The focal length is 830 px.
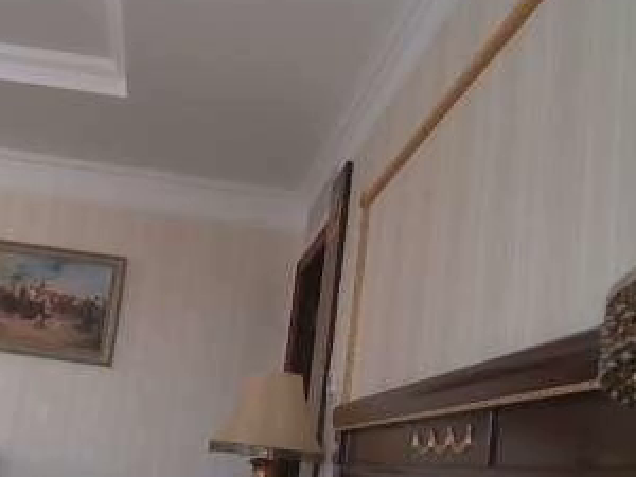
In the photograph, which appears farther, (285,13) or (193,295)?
(193,295)

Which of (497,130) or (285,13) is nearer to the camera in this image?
(497,130)

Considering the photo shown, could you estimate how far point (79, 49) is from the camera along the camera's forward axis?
362.3 cm

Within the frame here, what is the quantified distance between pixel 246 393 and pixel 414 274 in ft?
3.41

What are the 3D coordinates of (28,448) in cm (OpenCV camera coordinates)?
(-152.8, 111.1, 416.5)

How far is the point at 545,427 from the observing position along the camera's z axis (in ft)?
4.50

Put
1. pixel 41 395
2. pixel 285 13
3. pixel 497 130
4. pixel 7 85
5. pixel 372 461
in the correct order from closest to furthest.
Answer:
pixel 497 130 → pixel 372 461 → pixel 285 13 → pixel 7 85 → pixel 41 395

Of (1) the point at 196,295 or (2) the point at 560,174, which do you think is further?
(1) the point at 196,295

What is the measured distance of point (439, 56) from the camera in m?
2.56

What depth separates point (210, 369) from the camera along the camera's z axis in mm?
4468

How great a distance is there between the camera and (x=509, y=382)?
150.0cm

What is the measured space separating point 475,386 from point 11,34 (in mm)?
2754

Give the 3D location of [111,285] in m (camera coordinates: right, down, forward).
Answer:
(-1.138, 0.256, 4.474)

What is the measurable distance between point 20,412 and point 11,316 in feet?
1.71

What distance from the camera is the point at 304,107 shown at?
373.2 centimetres

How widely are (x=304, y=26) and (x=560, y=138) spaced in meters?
1.67

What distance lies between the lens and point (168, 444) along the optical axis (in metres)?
4.32

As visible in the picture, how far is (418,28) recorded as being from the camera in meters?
2.82

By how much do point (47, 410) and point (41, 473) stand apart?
338 mm

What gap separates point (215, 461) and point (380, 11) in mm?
2487

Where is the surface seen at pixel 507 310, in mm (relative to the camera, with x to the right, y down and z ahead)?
(371, 147, 1720)

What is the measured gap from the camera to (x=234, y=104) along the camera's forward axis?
148.80 inches

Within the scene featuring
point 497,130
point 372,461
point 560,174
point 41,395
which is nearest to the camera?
point 560,174
